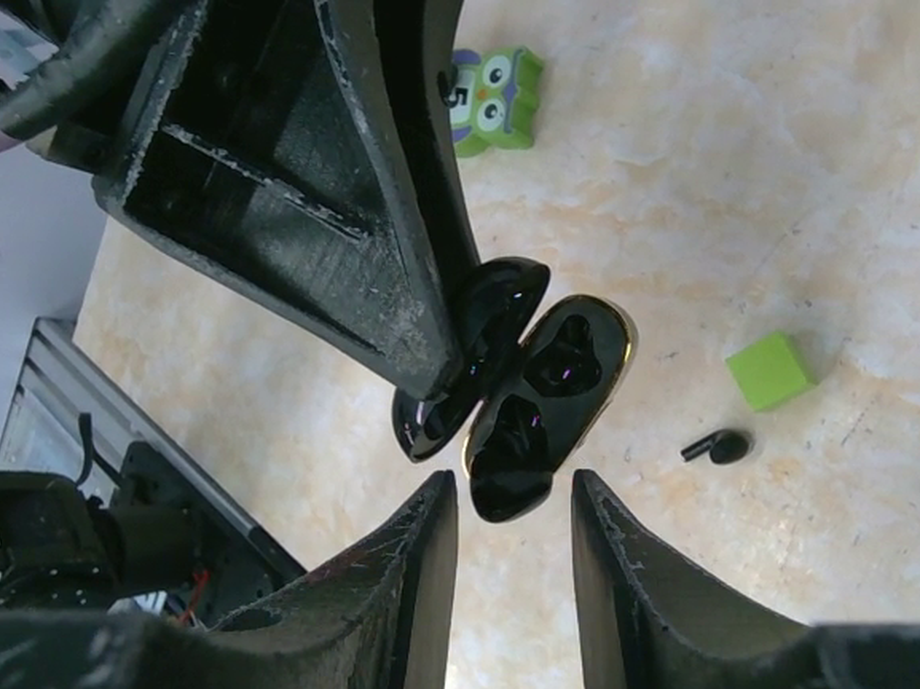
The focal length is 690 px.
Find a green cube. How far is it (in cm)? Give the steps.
Position in the image: (769, 370)
Edges: (740, 389), (800, 355)
Apparent span = sqrt((800 - 740)**2 + (389 - 355)**2) = 69 px
Real span ~ 2.7 cm
Distance from the camera = focal length * real span / apparent span = 690 * 2.7 / 69 = 27.0 cm
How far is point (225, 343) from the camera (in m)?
0.504
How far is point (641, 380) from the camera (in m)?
0.334
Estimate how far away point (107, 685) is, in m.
0.031
